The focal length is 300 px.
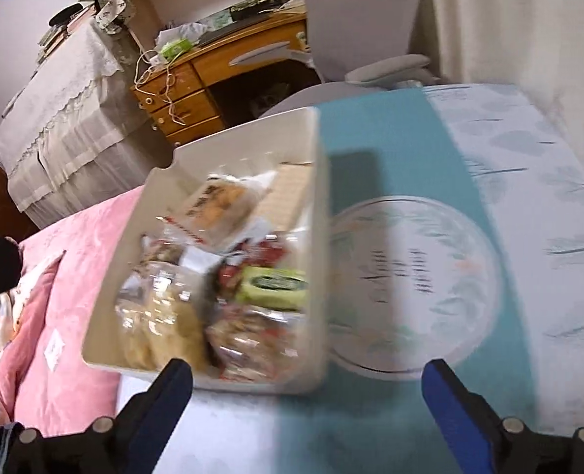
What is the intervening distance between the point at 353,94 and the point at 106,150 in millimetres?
1237

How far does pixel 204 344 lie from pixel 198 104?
4.210 ft

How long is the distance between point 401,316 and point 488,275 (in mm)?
98

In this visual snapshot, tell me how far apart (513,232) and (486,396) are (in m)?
0.175

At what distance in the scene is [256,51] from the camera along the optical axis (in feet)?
2.915

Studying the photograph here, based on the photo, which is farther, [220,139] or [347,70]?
[347,70]

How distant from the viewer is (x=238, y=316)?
237mm

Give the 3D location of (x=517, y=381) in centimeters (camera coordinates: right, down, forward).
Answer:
(18.9, 11.4, 17.7)

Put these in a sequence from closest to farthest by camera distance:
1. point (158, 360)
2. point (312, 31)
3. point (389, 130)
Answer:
point (158, 360) < point (389, 130) < point (312, 31)

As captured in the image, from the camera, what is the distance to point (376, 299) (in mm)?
270

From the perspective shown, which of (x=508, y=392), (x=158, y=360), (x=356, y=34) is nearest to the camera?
(x=508, y=392)

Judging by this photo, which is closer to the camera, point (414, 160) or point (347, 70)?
point (414, 160)

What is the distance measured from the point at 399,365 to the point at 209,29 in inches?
69.99

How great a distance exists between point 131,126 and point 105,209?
65.3 centimetres

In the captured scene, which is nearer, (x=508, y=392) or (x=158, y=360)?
(x=508, y=392)

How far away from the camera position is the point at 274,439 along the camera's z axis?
0.717 ft

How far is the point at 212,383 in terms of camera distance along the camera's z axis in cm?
19.8

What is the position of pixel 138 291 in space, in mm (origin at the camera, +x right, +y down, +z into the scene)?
(-174, 56, 304)

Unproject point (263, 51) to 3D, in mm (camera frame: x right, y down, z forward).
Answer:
(-102, -638, 888)

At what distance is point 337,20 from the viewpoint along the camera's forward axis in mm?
765

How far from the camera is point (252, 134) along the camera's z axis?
1.288 ft

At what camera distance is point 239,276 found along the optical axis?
27.2 cm

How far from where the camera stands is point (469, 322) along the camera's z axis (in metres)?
0.225
